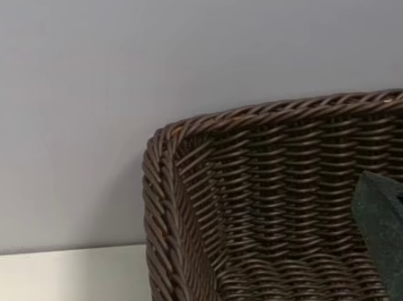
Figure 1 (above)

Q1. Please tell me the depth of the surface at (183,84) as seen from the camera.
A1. Somewhere near 33.3 cm.

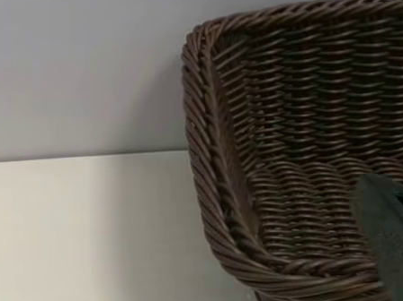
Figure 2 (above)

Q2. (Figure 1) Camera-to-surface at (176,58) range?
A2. I'd estimate 32.3 cm.

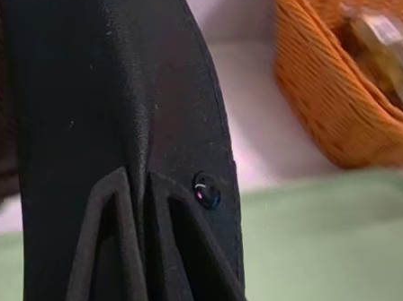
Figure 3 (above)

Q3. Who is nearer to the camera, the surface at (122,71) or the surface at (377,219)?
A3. The surface at (122,71) is closer to the camera.

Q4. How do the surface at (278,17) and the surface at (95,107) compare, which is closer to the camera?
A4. The surface at (95,107) is in front.

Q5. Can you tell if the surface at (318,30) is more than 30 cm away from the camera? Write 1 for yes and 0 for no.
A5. 1

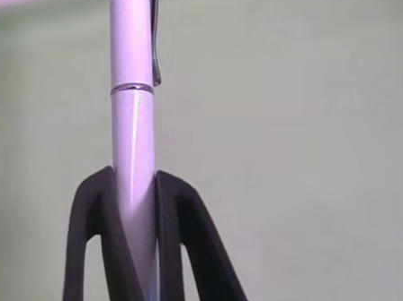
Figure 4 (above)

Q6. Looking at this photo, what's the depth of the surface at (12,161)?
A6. Looks like 20.9 cm.

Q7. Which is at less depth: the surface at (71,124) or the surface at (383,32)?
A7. The surface at (71,124) is closer.

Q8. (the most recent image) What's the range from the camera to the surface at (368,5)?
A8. Looks like 26.9 cm.

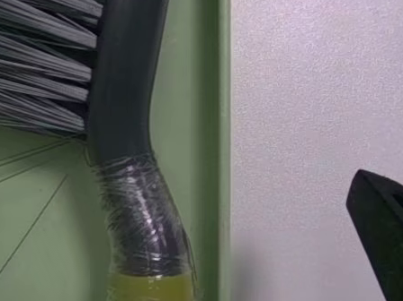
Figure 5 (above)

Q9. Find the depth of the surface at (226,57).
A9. 17.8 cm.

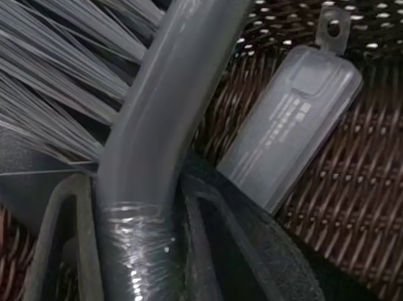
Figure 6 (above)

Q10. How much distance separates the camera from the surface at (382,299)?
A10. Its depth is about 24.4 cm.

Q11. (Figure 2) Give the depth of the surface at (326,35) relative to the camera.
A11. Around 36.5 cm.

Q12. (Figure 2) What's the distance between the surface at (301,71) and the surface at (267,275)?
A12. Somewhere around 18.2 cm.

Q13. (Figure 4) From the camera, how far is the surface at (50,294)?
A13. The depth is 19.3 cm.

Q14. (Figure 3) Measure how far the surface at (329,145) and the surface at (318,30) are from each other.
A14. ~8.9 cm

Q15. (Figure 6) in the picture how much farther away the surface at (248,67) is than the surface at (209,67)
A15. That's about 21.0 cm.

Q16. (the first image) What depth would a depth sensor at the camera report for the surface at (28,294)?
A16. Depth: 37.1 cm.

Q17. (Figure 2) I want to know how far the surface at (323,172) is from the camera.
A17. 39.1 cm.

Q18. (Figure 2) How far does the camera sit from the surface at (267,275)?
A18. Roughly 22.2 cm from the viewpoint.

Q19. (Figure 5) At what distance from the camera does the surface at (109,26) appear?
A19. It's roughly 13.8 cm from the lens.

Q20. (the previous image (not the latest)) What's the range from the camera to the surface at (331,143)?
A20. About 18.3 cm from the camera.

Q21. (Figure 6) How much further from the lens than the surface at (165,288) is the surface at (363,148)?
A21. It's 16.6 cm deeper.

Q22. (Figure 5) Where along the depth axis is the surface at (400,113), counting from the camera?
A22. 18.7 cm or so.

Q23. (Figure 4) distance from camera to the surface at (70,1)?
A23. About 23.8 cm from the camera.

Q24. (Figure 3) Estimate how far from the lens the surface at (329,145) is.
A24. Depth: 47.8 cm.

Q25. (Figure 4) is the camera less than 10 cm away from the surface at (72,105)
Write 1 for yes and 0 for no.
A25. 0

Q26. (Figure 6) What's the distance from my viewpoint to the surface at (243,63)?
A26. Roughly 32.2 cm from the viewpoint.

